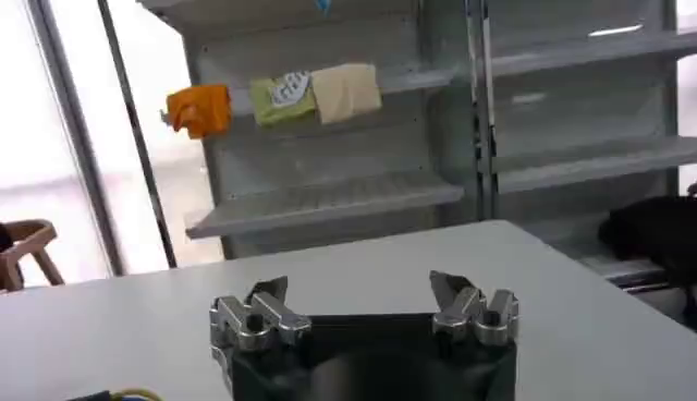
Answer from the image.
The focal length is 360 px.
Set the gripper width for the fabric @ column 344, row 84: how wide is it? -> Roughly 0.186 meters.
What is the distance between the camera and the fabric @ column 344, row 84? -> Roughly 1.082 meters.
